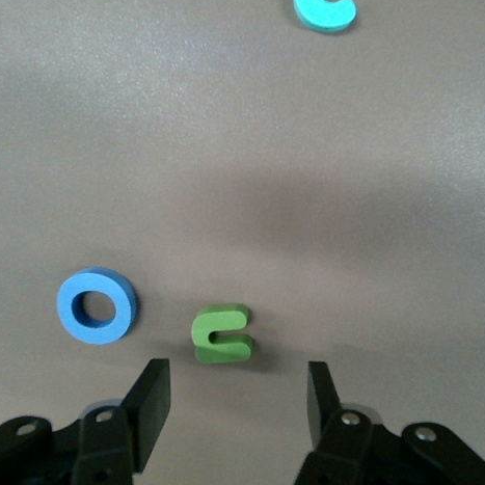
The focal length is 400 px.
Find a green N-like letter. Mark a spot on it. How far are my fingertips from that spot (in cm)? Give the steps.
Where the fingertips would meet: pixel (237, 392), depth ≈ 16.4 cm
Green N-like letter: pixel (214, 319), depth ≈ 16.8 cm
Ahead = object depth − fingertip depth = 16.8 − 16.4 = 0.4 cm
Right of the fingertips ≈ -1.0 cm
Down from the fingertips ≈ -2.9 cm
Straight-line distance = √(ahead² + right² + down²) = √(0.4² + (-1.0)² + (-2.9)²) = 3.1 cm
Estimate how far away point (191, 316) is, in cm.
17.6
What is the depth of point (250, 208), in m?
0.16
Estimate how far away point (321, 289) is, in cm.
17.2
